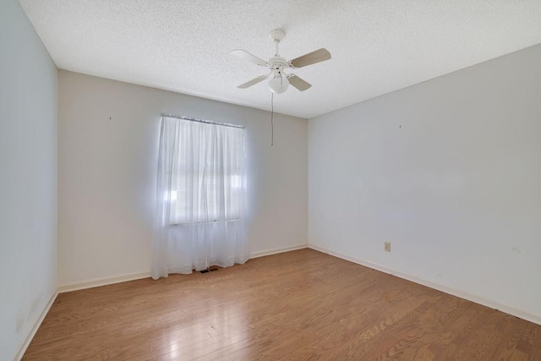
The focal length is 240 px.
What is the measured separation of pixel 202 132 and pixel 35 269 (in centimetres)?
224

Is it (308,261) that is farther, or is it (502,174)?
(308,261)

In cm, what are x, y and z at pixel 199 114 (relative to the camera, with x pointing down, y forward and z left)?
(-96, 342, 103)

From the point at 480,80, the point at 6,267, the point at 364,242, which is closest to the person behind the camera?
the point at 6,267

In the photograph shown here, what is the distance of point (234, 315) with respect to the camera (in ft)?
7.14

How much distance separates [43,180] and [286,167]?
3.21 meters

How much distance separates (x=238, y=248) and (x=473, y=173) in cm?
306

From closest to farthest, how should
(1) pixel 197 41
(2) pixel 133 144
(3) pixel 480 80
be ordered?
1. (1) pixel 197 41
2. (3) pixel 480 80
3. (2) pixel 133 144

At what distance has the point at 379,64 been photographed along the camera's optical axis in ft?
8.13

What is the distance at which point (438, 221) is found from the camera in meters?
2.72

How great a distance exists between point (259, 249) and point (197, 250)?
110cm

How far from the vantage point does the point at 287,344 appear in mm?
1786

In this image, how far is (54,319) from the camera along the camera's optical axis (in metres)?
2.06

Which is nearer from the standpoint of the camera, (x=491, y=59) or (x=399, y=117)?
(x=491, y=59)

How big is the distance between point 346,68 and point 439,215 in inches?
77.7

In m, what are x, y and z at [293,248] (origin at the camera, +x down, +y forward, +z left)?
(1.27, 4.35, -0.43)

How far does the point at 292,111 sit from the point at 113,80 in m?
2.61

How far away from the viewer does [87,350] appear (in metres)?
1.71

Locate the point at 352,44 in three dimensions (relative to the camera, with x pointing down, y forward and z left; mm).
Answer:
(-1224, 2117, -734)

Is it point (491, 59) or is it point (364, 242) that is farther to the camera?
point (364, 242)

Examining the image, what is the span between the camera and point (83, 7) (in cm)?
168

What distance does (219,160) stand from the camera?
3475mm

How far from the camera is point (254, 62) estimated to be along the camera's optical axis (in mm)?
1843
